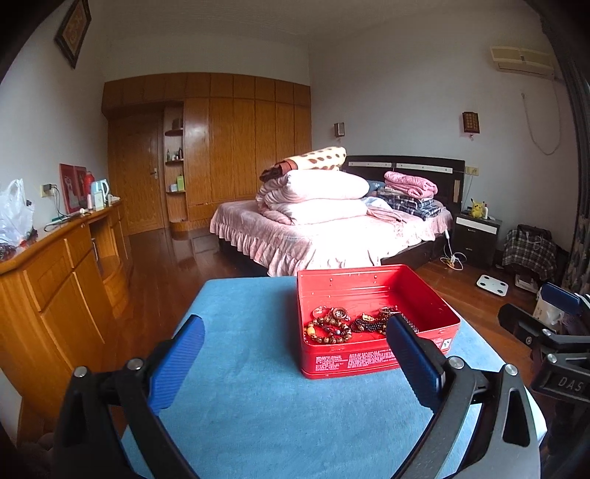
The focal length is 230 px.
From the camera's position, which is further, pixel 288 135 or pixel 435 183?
pixel 288 135

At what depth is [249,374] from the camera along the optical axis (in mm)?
288

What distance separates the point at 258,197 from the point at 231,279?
1.101m

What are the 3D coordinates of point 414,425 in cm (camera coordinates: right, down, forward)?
(14.4, 21.1, 18.3)

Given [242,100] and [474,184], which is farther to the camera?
[242,100]

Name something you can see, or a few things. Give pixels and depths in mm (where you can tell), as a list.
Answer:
- blue cloth-covered table (239, 387): 263 mm
- red tin box (353, 363): 269 mm
- wooden sideboard (55, 279)

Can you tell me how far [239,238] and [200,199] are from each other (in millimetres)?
1836

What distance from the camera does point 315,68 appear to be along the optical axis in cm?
322.1

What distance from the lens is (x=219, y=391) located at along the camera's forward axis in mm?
253

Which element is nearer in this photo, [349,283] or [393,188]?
[349,283]

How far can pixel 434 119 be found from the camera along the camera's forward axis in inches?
76.91

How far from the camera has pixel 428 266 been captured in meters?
1.790

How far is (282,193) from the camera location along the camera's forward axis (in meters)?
1.288

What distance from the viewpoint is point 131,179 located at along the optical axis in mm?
2853

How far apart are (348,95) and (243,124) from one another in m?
1.740

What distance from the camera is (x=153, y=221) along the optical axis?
3.253m

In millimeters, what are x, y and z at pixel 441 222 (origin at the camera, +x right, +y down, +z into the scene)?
(1391, -270, 1820)

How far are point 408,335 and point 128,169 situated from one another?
4.092 metres
